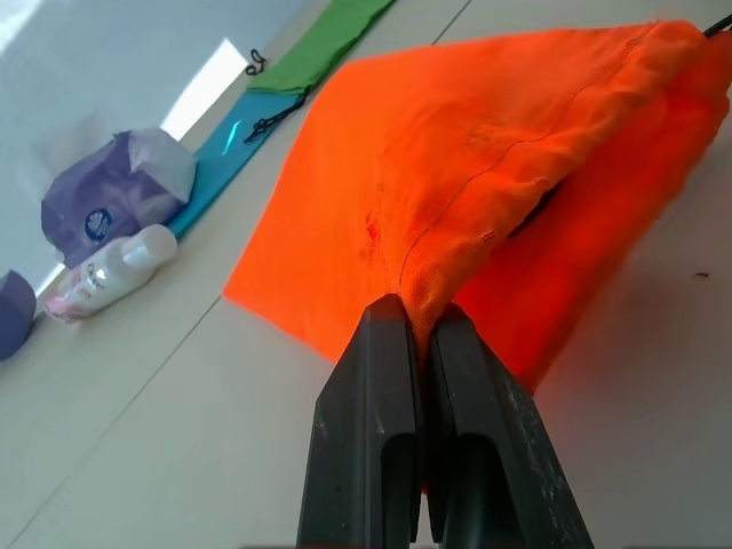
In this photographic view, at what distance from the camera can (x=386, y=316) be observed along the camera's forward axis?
0.262ft

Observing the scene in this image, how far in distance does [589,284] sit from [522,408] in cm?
5.9

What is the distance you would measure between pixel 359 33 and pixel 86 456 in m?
0.354

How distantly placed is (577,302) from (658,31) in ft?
0.221

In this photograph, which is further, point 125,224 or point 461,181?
point 125,224

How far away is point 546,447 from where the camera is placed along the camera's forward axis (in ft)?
0.202

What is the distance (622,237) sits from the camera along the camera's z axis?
0.371 ft

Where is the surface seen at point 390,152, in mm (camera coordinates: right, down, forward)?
(6, -32, 117)

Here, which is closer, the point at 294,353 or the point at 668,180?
the point at 668,180

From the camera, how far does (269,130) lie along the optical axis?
370 millimetres

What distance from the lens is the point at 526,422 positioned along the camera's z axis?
0.209 ft

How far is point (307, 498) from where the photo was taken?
5.6cm

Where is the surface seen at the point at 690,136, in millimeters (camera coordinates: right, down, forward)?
(83, -36, 114)

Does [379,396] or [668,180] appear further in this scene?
[668,180]

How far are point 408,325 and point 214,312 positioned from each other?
185mm

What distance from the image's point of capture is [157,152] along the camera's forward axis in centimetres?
38.3

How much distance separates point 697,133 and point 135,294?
346 mm

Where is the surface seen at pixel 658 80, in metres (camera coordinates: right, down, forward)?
(0.065, -0.044, 0.099)

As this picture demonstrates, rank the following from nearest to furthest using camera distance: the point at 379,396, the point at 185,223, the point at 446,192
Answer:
the point at 379,396 < the point at 446,192 < the point at 185,223

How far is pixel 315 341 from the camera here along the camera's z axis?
165 millimetres

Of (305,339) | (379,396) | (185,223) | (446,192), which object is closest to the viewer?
(379,396)

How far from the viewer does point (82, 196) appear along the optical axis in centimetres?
36.5

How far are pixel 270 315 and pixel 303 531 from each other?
150mm
